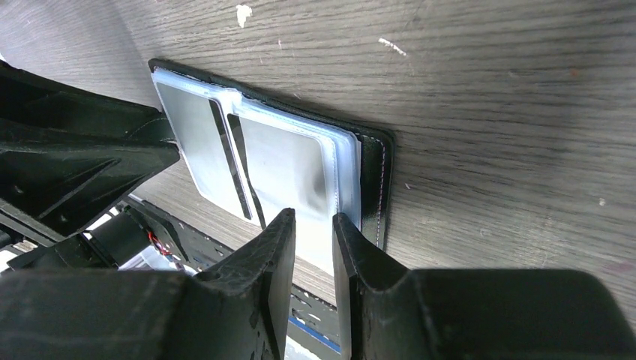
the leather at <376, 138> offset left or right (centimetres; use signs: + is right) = 2.4
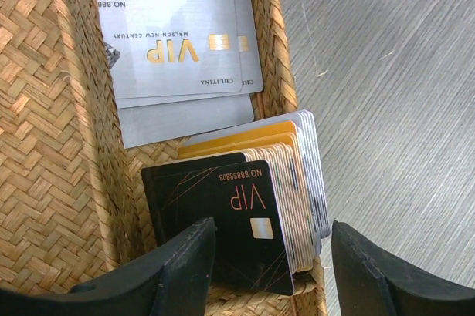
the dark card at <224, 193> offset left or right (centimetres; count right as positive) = -1.9
